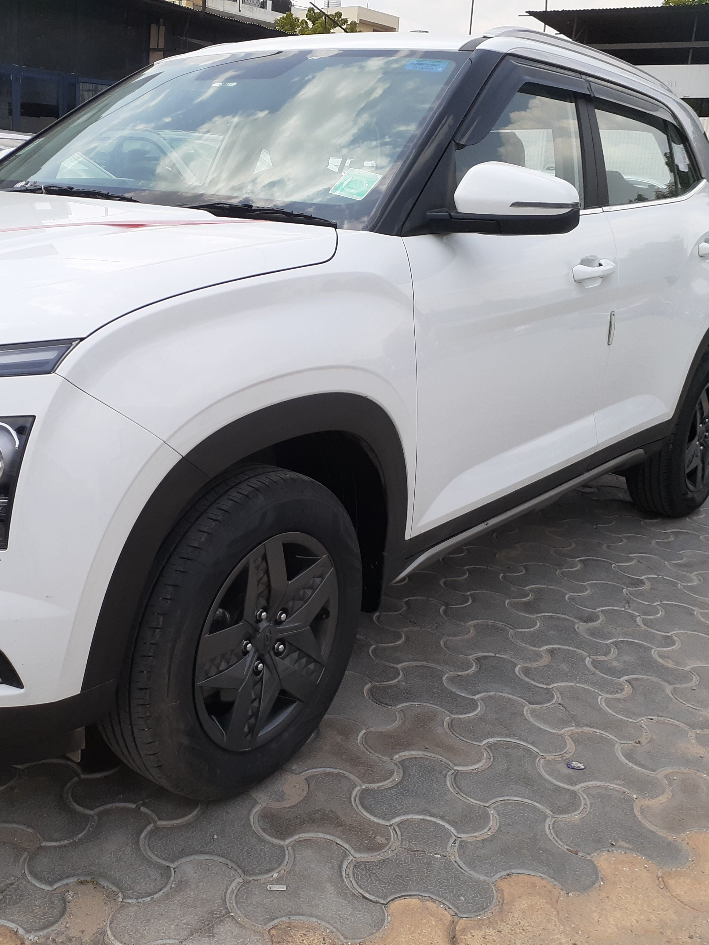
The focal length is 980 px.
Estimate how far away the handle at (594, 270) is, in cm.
281.2
